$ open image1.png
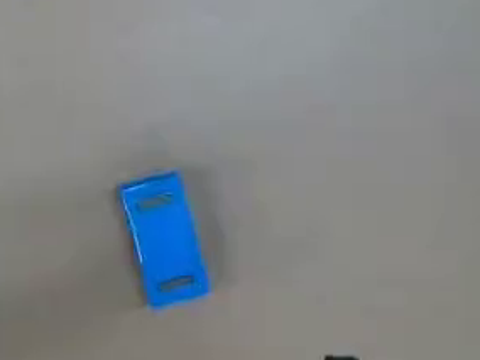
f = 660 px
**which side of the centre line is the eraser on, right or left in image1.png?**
Left.

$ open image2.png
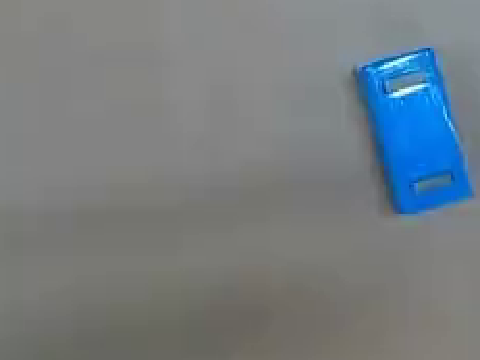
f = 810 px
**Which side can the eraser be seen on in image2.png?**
Right.

